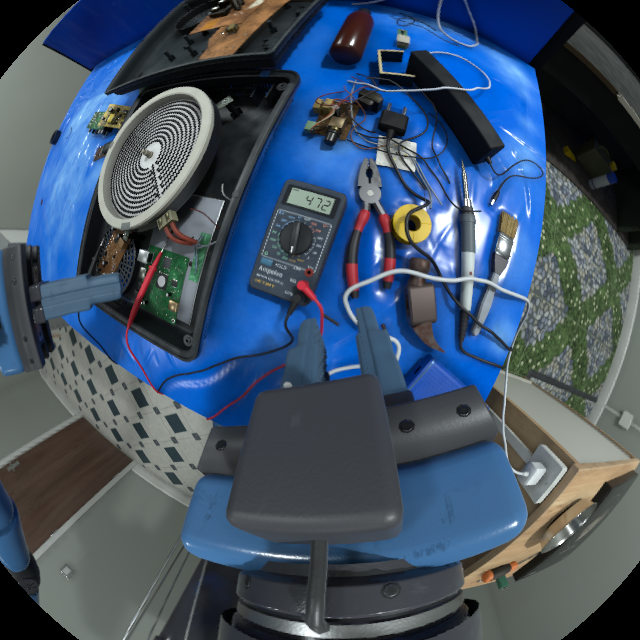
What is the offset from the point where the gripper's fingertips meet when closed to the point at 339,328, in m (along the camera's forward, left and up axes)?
(0.116, -0.009, -0.003)

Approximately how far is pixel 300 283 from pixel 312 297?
18 mm

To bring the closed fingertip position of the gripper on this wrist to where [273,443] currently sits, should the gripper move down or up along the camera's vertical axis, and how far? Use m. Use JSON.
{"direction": "down", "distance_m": 0.018}

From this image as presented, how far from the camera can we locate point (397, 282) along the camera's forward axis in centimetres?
25.7

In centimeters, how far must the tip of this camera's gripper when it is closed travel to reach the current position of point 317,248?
11.2

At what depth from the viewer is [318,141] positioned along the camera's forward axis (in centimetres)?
23.7

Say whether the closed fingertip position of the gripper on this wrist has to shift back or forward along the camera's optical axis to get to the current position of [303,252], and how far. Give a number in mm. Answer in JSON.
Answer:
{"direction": "forward", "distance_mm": 77}

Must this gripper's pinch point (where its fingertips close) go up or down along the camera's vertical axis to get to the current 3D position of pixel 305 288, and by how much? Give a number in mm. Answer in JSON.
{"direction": "up", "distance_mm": 37}

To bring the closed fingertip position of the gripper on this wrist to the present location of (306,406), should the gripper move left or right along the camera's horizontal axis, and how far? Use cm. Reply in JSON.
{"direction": "left", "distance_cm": 1.6}

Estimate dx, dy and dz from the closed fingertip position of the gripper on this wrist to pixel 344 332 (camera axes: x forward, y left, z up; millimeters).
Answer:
(115, -15, -7)

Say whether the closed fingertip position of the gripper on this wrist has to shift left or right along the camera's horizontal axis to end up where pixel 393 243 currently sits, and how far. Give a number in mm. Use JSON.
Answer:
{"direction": "right", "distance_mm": 65}

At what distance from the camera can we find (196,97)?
16.9 cm

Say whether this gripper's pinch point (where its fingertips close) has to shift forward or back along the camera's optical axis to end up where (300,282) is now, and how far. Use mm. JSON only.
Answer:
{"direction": "forward", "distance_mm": 68}

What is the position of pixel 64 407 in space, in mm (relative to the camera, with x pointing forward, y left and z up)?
(1333, 2593, -888)

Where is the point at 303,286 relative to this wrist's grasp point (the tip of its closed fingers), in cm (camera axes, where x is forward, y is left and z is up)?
(6.8, 2.9, 3.9)

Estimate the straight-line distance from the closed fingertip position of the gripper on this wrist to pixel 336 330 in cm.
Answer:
11.7

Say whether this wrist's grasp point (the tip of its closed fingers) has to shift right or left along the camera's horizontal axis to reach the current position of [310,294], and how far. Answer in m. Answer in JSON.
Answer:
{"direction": "left", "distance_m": 0.022}

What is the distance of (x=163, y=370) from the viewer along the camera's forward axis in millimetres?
316
